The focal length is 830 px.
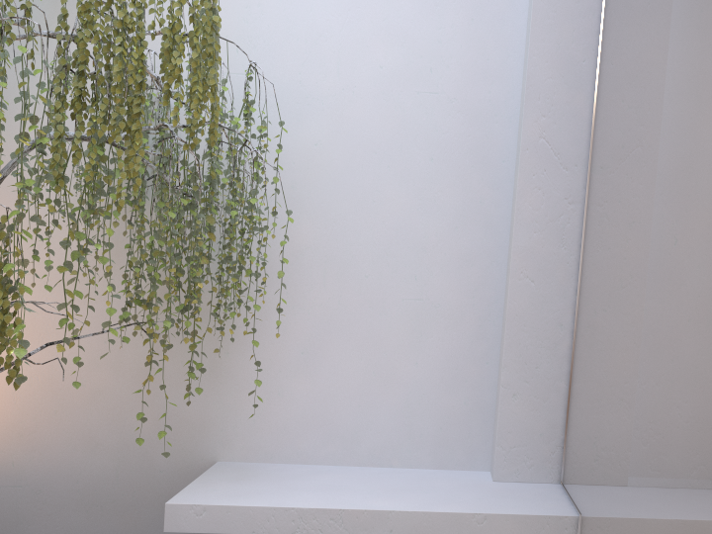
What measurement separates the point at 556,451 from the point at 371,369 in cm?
88

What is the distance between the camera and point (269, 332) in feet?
12.1

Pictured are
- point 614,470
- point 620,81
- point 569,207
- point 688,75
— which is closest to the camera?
point 688,75

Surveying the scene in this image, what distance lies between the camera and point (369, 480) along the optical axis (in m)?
3.40

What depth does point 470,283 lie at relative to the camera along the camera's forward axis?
3.61 m

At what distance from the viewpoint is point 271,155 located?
12.2ft

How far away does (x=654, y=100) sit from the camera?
92.2 inches

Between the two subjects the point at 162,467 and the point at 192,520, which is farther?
the point at 162,467

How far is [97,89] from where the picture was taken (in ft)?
9.18

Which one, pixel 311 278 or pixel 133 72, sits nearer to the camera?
pixel 133 72

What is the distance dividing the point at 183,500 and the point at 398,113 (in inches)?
69.2

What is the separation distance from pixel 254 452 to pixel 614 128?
2.00m

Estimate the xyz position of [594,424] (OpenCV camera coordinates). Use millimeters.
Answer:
(821, 542, 2762)

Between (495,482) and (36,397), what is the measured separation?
6.34ft

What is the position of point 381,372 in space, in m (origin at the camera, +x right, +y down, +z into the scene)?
(0.11, 0.45, 3.64)

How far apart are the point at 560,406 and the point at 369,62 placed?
167 centimetres

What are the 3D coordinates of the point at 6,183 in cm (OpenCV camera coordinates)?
(-137, -32, 381)

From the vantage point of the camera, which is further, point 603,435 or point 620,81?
point 620,81

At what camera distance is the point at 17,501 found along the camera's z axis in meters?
3.78

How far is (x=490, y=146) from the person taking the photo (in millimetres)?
3617

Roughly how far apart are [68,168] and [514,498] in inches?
89.1

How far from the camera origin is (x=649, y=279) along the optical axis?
2.19 m

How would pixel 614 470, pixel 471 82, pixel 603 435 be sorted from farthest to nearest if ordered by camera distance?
pixel 471 82 → pixel 603 435 → pixel 614 470
